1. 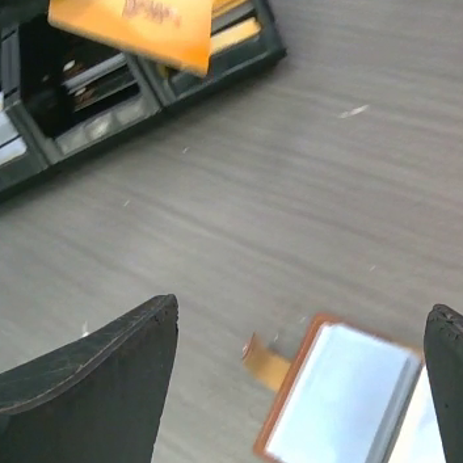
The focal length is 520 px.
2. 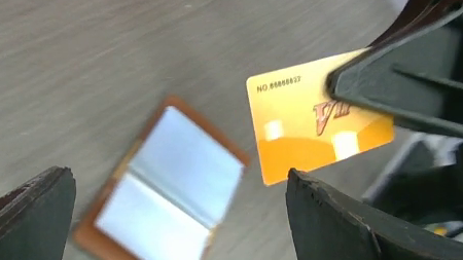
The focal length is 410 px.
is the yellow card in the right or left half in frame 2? Right
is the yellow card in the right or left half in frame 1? Left
